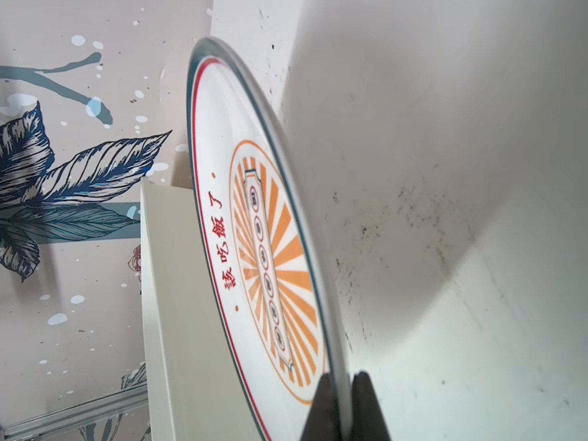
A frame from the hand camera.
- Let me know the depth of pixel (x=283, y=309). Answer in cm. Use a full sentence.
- By my estimate, pixel (x=283, y=309) is 15.6 cm from the camera.
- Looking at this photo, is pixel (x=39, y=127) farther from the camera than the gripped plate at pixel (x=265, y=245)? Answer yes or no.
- Yes
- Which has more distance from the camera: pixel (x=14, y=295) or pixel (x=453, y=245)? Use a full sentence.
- Ranking pixel (x=453, y=245) and pixel (x=14, y=295) by depth, the farther comes out as pixel (x=14, y=295).
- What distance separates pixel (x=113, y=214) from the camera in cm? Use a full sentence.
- The estimated depth of pixel (x=113, y=214) from the camera is 64.4 cm.
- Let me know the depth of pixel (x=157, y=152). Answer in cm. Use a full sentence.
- In this image, the depth of pixel (x=157, y=152) is roughly 59.1 cm.
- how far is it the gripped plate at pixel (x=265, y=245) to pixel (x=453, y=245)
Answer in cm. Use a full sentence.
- The vector from the gripped plate at pixel (x=265, y=245) to pixel (x=453, y=245) has a length of 8.9 cm.
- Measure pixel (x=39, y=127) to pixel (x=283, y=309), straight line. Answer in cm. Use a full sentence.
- The actual distance between pixel (x=39, y=127) and pixel (x=283, y=309) is close to 52.9 cm.
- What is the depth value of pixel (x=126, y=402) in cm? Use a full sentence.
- The depth of pixel (x=126, y=402) is 99.5 cm.
